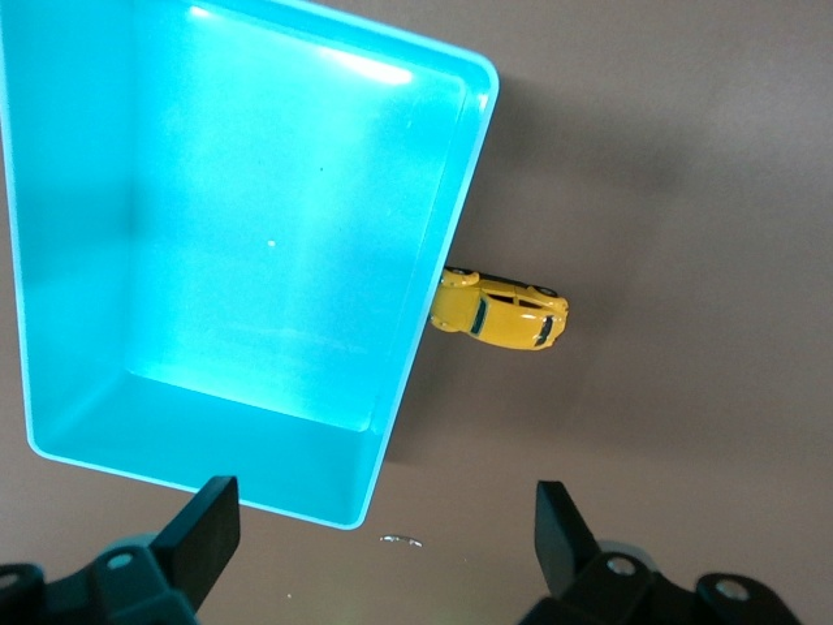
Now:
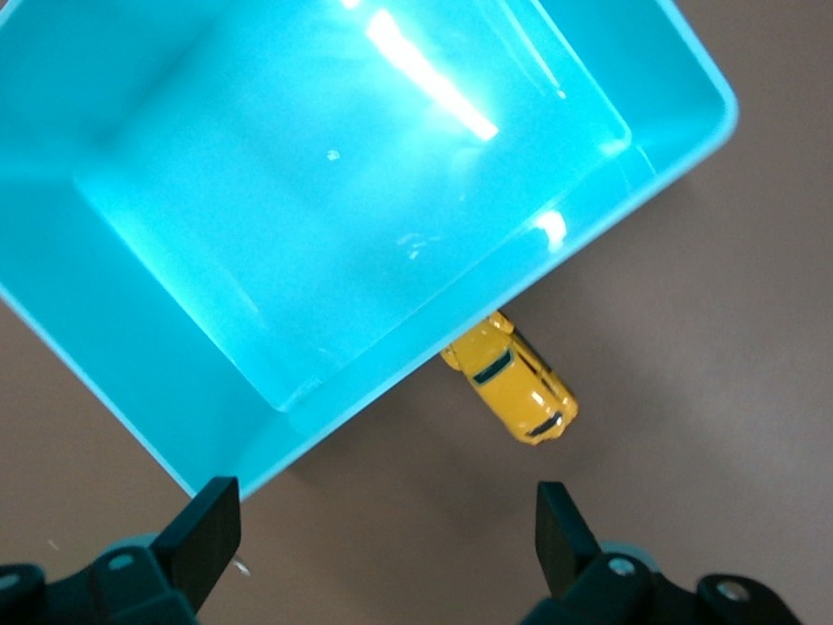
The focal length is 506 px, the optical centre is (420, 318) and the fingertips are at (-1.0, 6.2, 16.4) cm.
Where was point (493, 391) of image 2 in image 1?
[489, 332]
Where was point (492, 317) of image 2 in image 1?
[454, 280]
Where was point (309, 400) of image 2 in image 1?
[375, 412]
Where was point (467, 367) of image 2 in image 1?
[462, 327]
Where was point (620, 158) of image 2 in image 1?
[464, 102]
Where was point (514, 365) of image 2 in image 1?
[491, 306]
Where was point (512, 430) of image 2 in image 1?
[525, 348]
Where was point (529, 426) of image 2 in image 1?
[536, 336]
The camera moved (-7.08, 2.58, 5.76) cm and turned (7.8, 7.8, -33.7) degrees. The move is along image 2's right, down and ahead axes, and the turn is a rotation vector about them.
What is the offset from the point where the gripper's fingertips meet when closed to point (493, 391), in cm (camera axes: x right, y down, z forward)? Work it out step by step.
In image 1: (489, 332)
Lens distortion: small
Without the rotation = (489, 332) rotated by (-7.8, -7.8, 33.7) degrees = (385, 414)
Parallax in x = 385 - 493 = -108 px
Pixels from centre = 385 - 420 = -35 px
Depth = (focal length * move right - pixels from centre * move ahead) / parallax = (506 * (-7.08) - (-35) * 5.76) / (-108) = (-3582.48 - (-201.6)) / (-108) = -3380.88 / (-108) = 31.3 cm
Right of the camera = (x - centre x) * depth / focal length = (493 - 420) * 31.3 / 506 = 4.5 cm
Down from the camera = (y - centre y) * depth / focal length = (391 - 318) * 31.3 / 506 = 4.5 cm
From the fingertips = (right, down, depth) - fingertips = (4.5, 4.5, 31.3) - (-1.0, 6.2, 16.4) = (5.5, -1.7, 14.9) cm
Would the fingertips close on that exact spot? no
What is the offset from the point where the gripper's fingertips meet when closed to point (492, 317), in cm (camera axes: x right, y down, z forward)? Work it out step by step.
In image 1: (454, 280)
Lens distortion: small
Without the rotation = (454, 280) rotated by (-7.8, -7.8, 33.7) degrees = (384, 351)
Parallax in x = 384 - 492 = -108 px
Pixels from centre = 384 - 420 = -36 px
Depth = (focal length * move right - pixels from centre * move ahead) / parallax = (506 * (-7.08) - (-36) * 5.76) / (-108) = (-3582.48 - (-207.36)) / (-108) = -3375.12 / (-108) = 31.3 cm
Right of the camera = (x - centre x) * depth / focal length = (492 - 420) * 31.3 / 506 = 4.5 cm
Down from the camera = (y - centre y) * depth / focal length = (317 - 318) * 31.3 / 506 = -0.1 cm
From the fingertips = (right, down, depth) - fingertips = (4.5, -0.1, 31.3) - (-1.0, 6.2, 16.4) = (5.5, -6.3, 14.9) cm
Would the fingertips close on that exact spot? no
